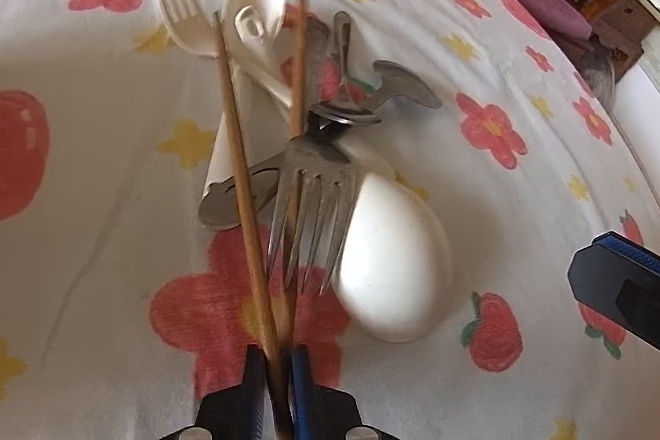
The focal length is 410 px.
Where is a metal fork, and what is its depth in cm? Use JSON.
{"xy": [324, 172], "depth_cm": 13.8}
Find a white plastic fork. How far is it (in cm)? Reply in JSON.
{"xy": [186, 21], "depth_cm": 18.2}
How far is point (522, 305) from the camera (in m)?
0.166
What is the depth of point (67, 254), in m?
0.131
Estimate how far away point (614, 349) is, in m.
0.171
